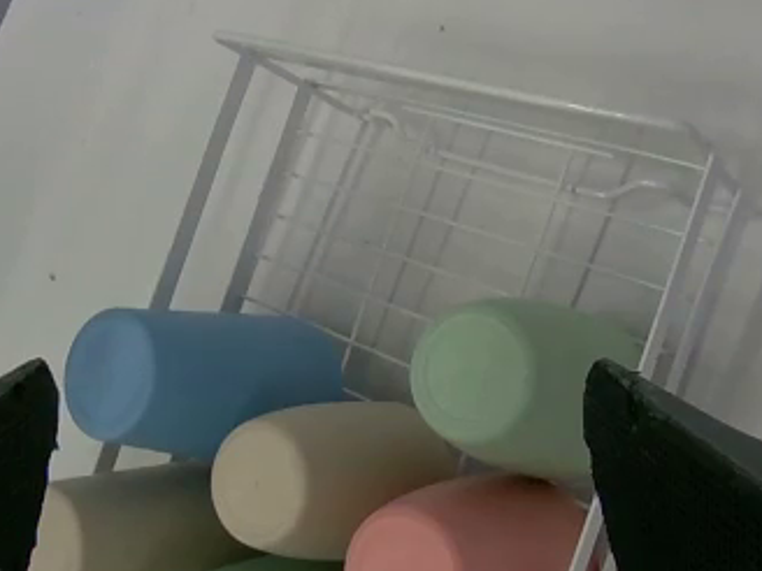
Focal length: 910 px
With only leftward moves allowed in the camera's view, which of the blue cup near [163, 381] or the beige cup near [310, 472] should be moved to close the gap between them? -> the beige cup
Suppose the beige cup near [310, 472] was accidentally set down in the blue cup near [163, 381]'s spot. To return it, should it go right or left in this view? -> right
